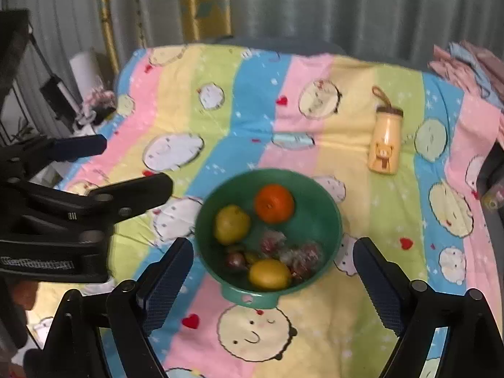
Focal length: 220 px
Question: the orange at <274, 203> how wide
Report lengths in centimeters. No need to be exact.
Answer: 7 centimeters

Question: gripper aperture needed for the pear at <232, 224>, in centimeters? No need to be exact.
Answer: 6 centimeters

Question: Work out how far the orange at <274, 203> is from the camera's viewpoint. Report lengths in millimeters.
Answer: 353 millimeters

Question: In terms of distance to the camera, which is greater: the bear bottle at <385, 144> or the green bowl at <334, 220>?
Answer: the bear bottle

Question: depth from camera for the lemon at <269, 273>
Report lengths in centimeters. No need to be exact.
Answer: 28 centimeters

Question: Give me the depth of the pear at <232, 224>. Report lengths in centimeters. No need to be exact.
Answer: 33 centimeters

